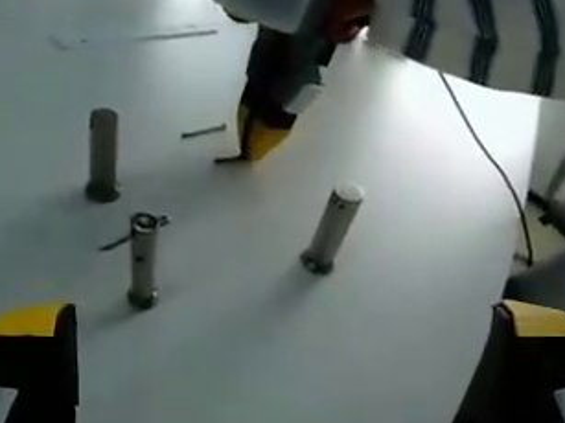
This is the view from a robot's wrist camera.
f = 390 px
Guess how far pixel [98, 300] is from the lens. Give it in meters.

approximately 0.203m

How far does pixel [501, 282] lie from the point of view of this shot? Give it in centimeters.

approximately 30.4cm

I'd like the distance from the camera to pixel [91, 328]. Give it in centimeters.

approximately 18.8cm

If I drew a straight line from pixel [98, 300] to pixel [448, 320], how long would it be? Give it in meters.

approximately 0.230m

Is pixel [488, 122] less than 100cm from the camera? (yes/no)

yes

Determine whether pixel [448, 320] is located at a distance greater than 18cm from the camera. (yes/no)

yes

